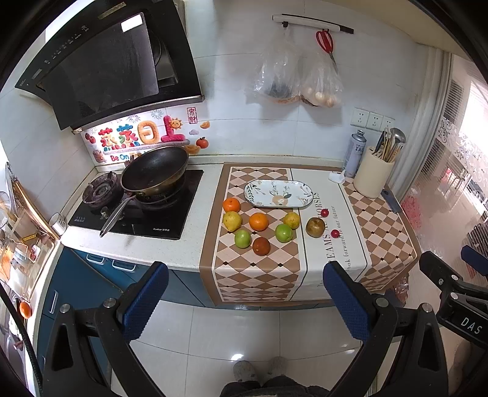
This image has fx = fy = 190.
In this image, the depth of the checkered cloth seen at x=390, y=247 is roughly 549 mm.
Relative to the camera, the oval floral plate sits at a depth of 763 mm.
Physically, the oval floral plate is about 280 mm in length.
